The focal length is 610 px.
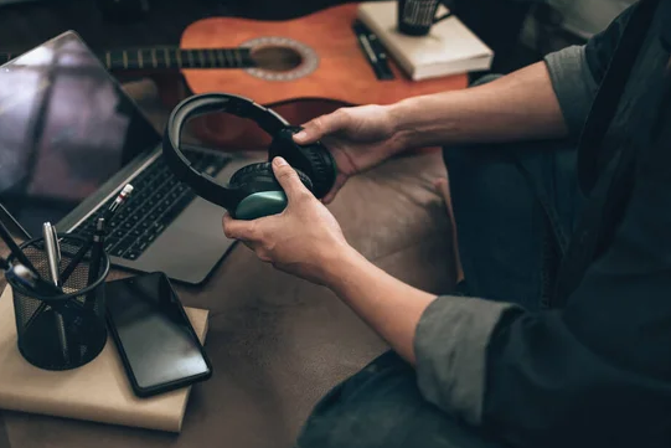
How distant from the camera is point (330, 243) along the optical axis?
2.32 feet

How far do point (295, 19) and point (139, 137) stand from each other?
70 cm

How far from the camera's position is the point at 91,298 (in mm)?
658

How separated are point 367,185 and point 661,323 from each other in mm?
609

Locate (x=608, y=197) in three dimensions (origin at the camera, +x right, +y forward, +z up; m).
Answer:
(0.26, 0.59, 0.03)

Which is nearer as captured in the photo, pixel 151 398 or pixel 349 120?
pixel 151 398

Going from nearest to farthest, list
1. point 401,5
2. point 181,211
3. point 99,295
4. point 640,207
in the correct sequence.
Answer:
point 640,207, point 99,295, point 181,211, point 401,5

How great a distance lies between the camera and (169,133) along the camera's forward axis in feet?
2.29

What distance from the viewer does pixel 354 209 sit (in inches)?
39.5

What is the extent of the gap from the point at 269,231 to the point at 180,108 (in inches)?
7.4

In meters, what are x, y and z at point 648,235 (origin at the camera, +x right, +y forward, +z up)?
(0.26, 0.51, -0.01)

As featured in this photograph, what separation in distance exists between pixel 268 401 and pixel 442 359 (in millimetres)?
243

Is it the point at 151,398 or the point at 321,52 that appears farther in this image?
the point at 321,52

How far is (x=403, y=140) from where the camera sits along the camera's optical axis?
101 centimetres

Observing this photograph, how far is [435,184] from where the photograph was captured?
1.09 m

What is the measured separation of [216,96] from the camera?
2.59 ft

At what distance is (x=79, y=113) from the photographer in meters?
0.92

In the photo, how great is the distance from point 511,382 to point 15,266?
47 cm

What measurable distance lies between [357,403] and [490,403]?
16 centimetres

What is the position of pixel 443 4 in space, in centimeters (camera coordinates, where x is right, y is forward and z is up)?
(29, 164, 59)

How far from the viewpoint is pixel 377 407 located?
0.66 m

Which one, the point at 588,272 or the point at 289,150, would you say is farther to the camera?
the point at 289,150

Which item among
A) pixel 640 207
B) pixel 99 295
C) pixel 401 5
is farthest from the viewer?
pixel 401 5
